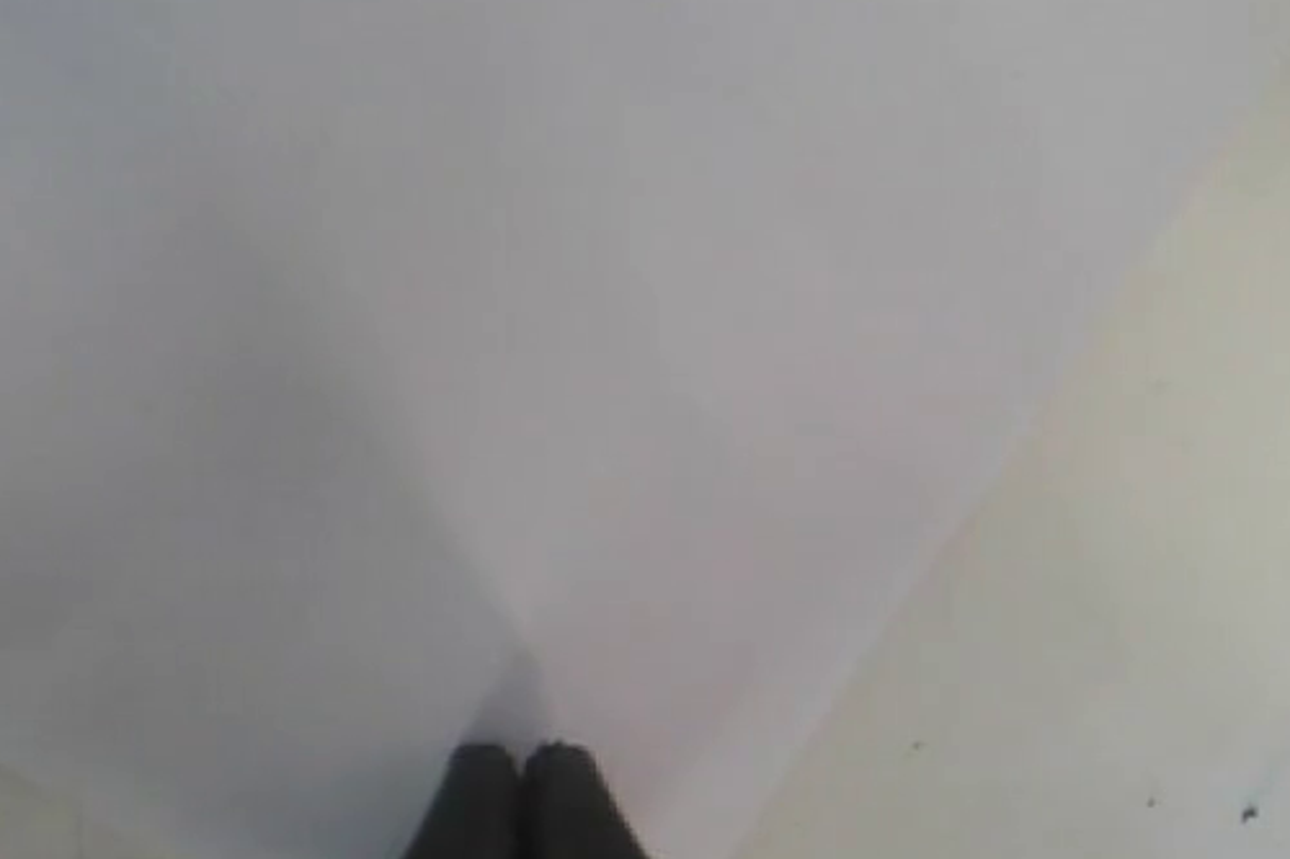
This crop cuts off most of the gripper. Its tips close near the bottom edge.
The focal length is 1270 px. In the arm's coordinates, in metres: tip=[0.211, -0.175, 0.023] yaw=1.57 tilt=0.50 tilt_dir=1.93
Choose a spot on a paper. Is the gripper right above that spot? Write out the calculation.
Paper: pixel (256, 372)
Going straight down, the gripper lands at: (496, 821)
Offset right in the picture ≈ -0.023 m
Offset up in the picture ≈ 0.045 m
Picture right, in the arm's axes = (cos(yaw), sin(yaw)) = (cos(1.57), sin(1.57)) = (0.001, 1.000)
Picture up, in the arm's axes = (-sin(yaw), cos(yaw)) = (-1.000, 0.001)
Move = offset right · picture right + offset up · picture up = -0.023 · (0.001, 1.000) + 0.045 · (-1.000, 0.001) = (-0.045, -0.023) m
Target = tip + move = (0.211, -0.175) + (-0.045, -0.023) = (0.166, -0.198) m
Distance to move = √((-0.045)² + (-0.023)²) = 0.051 m
Lined up (within 0.02 m)? 0.051 ≥ 0.02, so no
